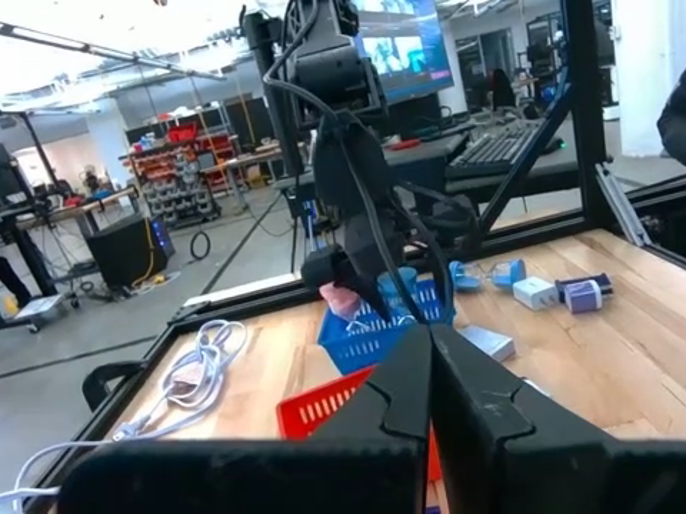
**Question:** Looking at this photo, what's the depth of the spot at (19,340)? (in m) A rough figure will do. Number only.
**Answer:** 3.79

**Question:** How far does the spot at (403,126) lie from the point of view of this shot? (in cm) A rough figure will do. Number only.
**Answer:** 130

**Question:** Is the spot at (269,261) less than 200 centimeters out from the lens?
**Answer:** No

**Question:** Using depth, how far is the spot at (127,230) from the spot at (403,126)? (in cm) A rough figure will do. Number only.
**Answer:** 346

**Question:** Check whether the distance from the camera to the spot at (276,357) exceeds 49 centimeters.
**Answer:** Yes

